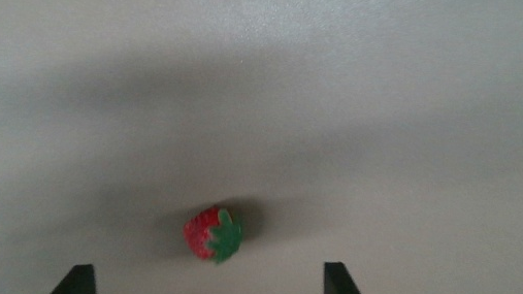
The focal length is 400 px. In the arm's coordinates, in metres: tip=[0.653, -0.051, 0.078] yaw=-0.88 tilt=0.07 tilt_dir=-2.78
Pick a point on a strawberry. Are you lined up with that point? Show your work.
Strawberry: pixel (211, 234)
Going straight down, the gripper lands at: (220, 199)
Gap right in the image ≈ -0.005 m
Gap up in the image ≈ -0.015 m
Image right, in the arm's axes = (cos(yaw), sin(yaw)) = (cos(-0.88), sin(-0.88)) = (0.637, -0.771)
Image up, in the arm's axes = (-sin(yaw), cos(yaw)) = (0.771, 0.637)
Move = gap right * image right + gap up * image up = -0.005 * (0.637, -0.771) + (-0.015) * (0.771, 0.637) = (-0.015, -0.006) m
New position = tip + move = (0.653, -0.051) + (-0.015, -0.006) = (0.638, -0.057) m
Distance to move = sqrt((-0.015)^2 + (-0.006)^2) = 0.016 m
Lined up (within 0.02 m)? 0.016 < 0.02, so yes
